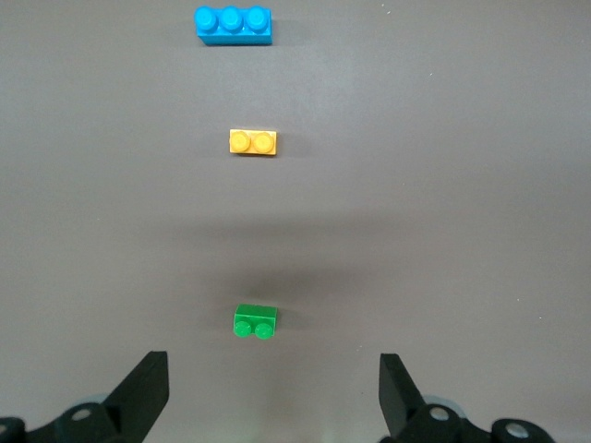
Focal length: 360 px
The green brick @ <253, 318>: how long?
Answer: Roughly 0.062 m
The yellow block: how long?
Answer: Roughly 0.061 m
I'm about to grab the yellow block. How wide is it?
Answer: Roughly 0.031 m
Width of the green brick @ <253, 318> please.
Answer: Roughly 0.044 m
